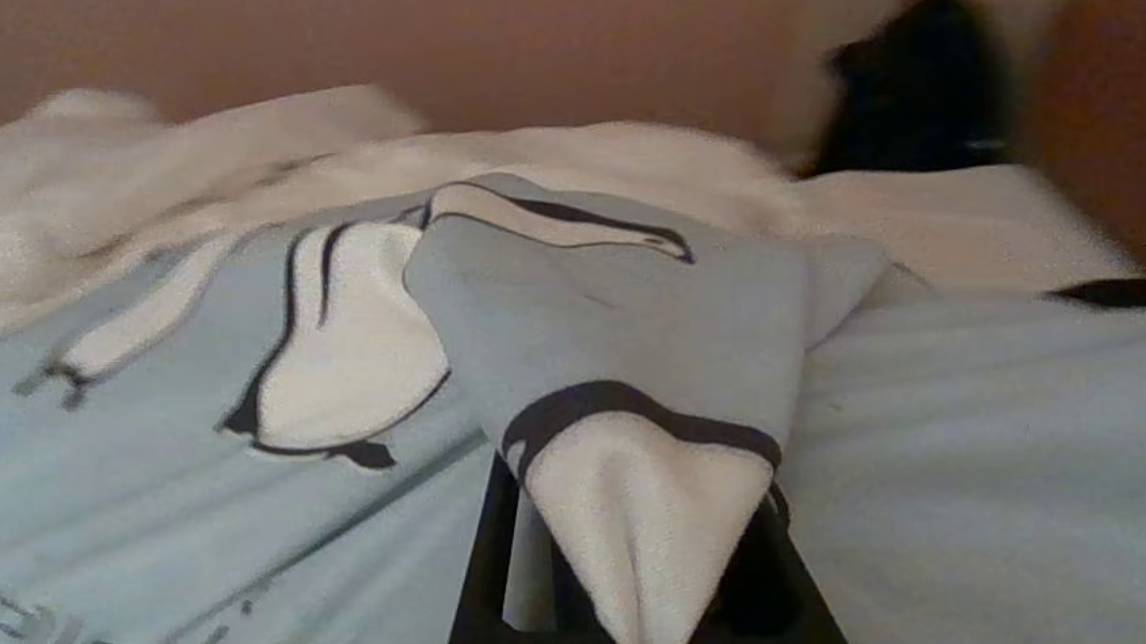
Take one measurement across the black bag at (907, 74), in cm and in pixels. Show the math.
Physical size ≈ 30.5 cm
Endpoints: (835, 77), (1000, 71)
Size in pixels = √((1000 − 835)² + (77 − 71)²) = 165 px
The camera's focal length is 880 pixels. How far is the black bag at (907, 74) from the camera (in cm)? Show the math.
Distance = focal length × physical size ÷ size in pixels = 880 × 30.5 ÷ 165 = 162.7 cm
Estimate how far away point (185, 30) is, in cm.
218.0
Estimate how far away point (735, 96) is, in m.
2.134
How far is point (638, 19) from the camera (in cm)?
205.9
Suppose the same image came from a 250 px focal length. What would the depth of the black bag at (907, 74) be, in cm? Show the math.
Distance = focal length × physical size ÷ size in pixels = 250 × 30.5 ÷ 165 = 46.2 cm
